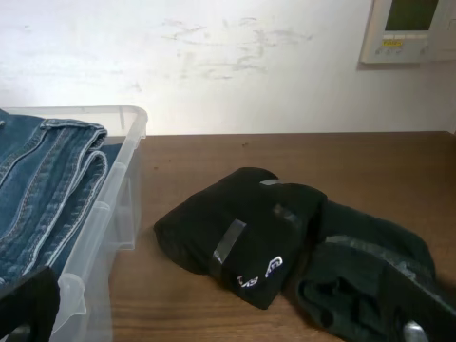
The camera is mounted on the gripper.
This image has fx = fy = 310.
So if I just push forward from here, do I pass within 4.5 cm of the garment near (231, 234)?
Nope.
how far do I still have to push forward to be even with the garment near (231, 234)
17.3 cm.
